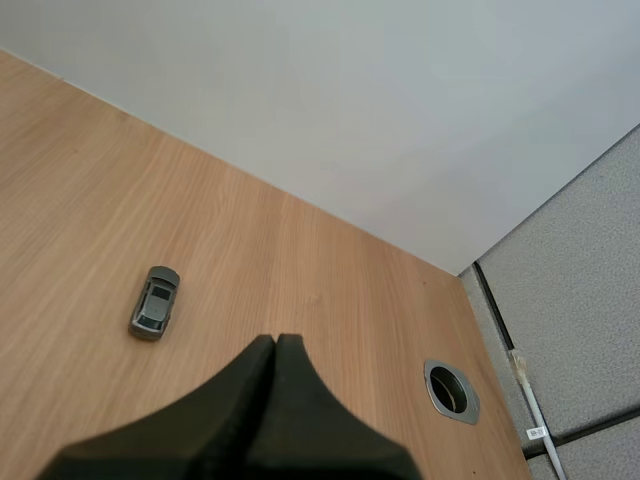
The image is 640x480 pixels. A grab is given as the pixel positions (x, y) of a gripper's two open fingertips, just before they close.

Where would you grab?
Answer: [[124, 293], [184, 312]]

